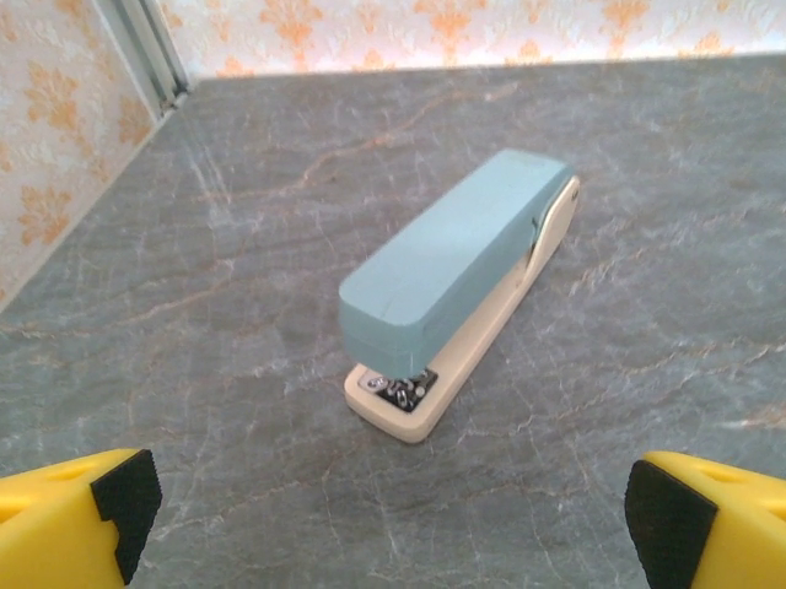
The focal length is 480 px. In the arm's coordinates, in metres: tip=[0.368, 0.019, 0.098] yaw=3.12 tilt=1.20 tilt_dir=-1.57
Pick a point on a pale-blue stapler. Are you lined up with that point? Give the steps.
Pale-blue stapler: pixel (424, 307)
Spot straight below the gripper: (417, 583)
Error right in the image ≈ 0.009 m
Error up in the image ≈ 0.063 m
Image right, in the arm's axes = (cos(yaw), sin(yaw)) = (cos(3.12), sin(3.12)) = (-1.000, 0.022)
Image up, in the arm's axes = (-sin(yaw), cos(yaw)) = (-0.022, -1.000)
Move = error right · image right + error up · image up = 0.009 · (-1.000, 0.022) + 0.063 · (-0.022, -1.000) = (-0.010, -0.063) m
Target = tip + move = (0.368, 0.019) + (-0.010, -0.063) = (0.358, -0.044) m
Length of the move = √((-0.010)² + (-0.063)²) = 0.064 m
Lined up (within 0.02 m)? 0.064 ≥ 0.02, so no
